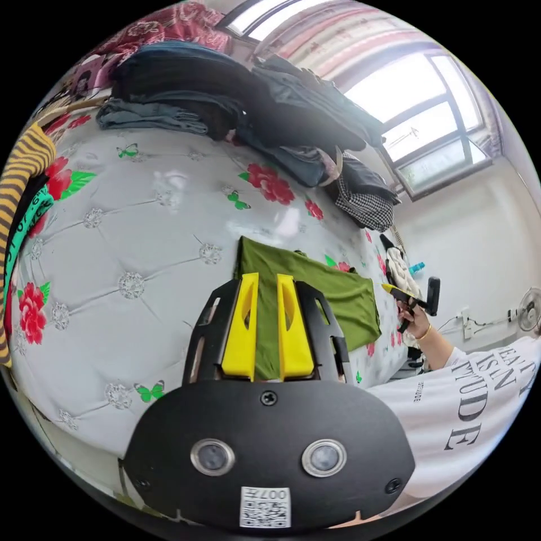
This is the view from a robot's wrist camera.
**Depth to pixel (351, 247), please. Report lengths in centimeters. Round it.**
60

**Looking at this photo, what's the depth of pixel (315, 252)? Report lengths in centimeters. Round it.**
43

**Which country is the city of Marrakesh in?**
Marrakesh is in Morocco.

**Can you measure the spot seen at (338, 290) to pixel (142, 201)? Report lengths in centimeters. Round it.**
49

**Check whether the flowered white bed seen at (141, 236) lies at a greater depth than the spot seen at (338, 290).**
no

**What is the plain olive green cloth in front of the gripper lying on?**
The white flowered bed surface

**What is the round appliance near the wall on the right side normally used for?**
It is a fan, normally used to blow air and keep people cool.

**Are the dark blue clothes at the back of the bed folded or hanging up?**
Folded and stacked

